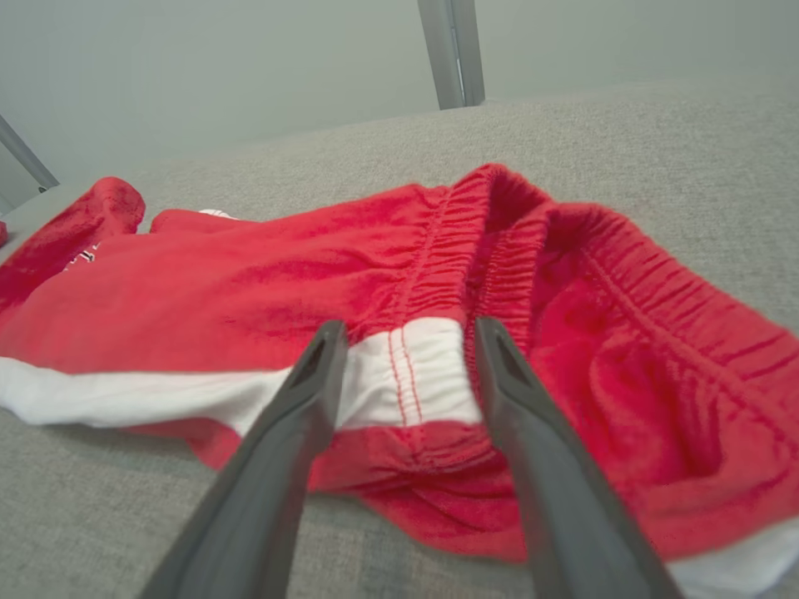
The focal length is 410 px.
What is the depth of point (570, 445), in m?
0.070
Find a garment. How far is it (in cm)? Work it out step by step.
Location: (279, 274)
Edge pixels: (378, 512), (485, 165)
Apparent size = √((485 - 378)² + (512 - 165)²) = 363 px
Actual size ≈ 10.5 cm
Depth = focal length · actual size / apparent size = 410 · 10.5 / 363 = 11.9 cm
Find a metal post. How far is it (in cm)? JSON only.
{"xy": [453, 51], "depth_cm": 57.6}
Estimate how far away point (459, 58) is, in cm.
58.7
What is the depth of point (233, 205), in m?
0.273
